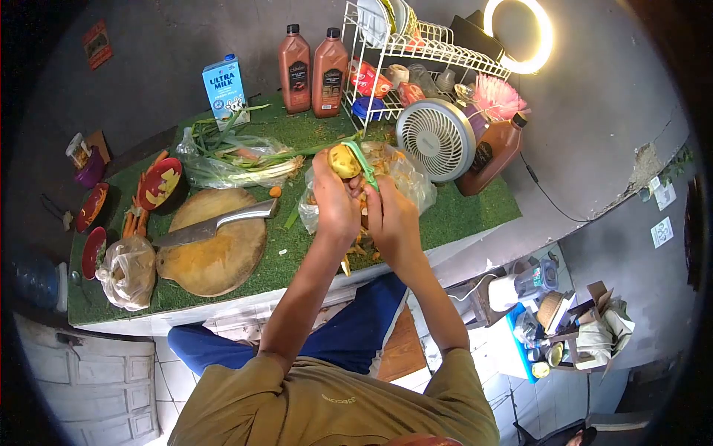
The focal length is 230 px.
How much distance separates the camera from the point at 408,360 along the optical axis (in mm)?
1009

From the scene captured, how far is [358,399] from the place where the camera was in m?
0.241

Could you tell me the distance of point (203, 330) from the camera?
603 millimetres

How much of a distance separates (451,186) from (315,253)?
42.1cm

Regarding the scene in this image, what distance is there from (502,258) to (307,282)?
806 millimetres

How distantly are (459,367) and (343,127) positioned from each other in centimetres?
60.1

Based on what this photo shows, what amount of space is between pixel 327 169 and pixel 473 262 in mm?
906

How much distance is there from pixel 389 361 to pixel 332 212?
40.68 inches

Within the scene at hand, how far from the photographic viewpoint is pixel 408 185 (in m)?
0.413

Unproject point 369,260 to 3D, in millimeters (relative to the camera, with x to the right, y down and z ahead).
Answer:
(29, 55, 435)

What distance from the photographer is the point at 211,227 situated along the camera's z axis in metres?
0.388

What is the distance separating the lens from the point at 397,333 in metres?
1.075

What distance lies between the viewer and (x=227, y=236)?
396 millimetres

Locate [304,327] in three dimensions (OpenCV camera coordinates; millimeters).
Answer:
(-75, 142, 314)

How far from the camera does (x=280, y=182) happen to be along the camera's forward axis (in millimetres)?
460

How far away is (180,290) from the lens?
1.125 ft

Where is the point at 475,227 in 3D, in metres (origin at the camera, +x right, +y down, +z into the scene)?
(0.296, -0.011, 0.505)
